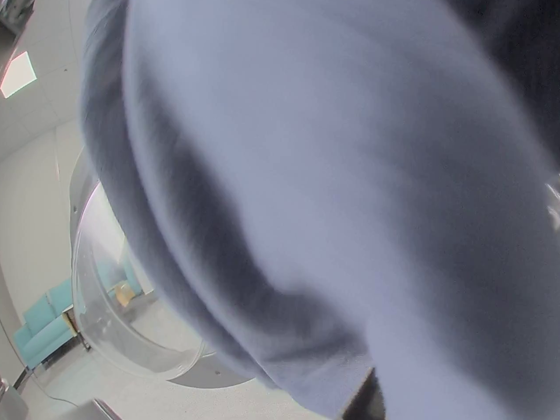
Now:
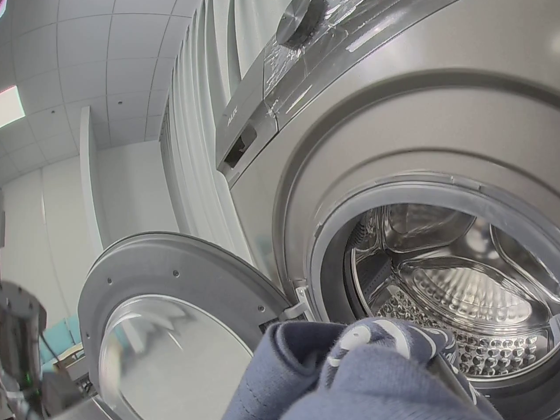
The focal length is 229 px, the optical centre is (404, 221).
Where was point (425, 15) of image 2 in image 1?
out of view
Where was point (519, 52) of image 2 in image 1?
out of view
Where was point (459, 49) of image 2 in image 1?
out of view
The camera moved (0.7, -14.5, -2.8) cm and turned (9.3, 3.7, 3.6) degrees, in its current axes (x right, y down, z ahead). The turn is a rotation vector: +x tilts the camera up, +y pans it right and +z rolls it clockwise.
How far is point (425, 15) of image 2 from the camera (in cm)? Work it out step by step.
Match in image 1: out of view, so can't triangulate
Depth by eye: about 11.8 cm
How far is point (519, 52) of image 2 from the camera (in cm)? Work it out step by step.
Match in image 1: out of view, so can't triangulate
Depth by eye: about 10.4 cm
